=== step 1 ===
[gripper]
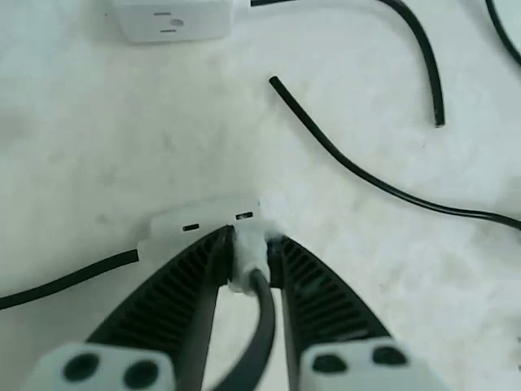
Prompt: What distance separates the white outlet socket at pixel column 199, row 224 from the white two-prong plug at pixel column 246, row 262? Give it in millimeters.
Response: 41mm

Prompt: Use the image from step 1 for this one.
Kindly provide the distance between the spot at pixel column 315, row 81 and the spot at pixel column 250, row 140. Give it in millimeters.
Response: 43mm

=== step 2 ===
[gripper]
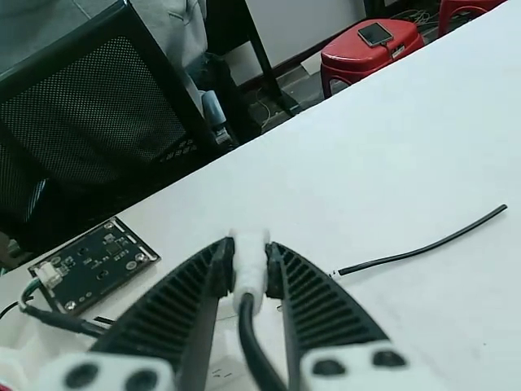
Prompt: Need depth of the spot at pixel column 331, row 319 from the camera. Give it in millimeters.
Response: 92mm

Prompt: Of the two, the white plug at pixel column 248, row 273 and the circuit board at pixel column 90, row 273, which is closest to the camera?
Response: the white plug

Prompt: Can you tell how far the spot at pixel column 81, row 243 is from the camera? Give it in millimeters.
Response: 410mm

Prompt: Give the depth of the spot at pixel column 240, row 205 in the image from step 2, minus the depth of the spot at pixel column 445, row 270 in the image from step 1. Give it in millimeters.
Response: 196mm

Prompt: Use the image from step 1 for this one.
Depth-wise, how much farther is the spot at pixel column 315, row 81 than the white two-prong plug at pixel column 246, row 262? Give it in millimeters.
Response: 61mm

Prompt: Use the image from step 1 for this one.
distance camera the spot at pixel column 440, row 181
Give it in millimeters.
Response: 177mm

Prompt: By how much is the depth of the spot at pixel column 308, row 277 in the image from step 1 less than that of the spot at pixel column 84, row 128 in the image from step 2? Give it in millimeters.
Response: 398mm

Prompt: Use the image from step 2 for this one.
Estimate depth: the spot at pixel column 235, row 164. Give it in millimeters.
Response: 414mm

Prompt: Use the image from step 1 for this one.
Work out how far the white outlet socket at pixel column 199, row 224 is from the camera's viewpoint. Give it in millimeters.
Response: 156mm

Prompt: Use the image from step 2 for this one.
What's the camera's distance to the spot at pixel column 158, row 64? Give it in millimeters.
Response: 482mm

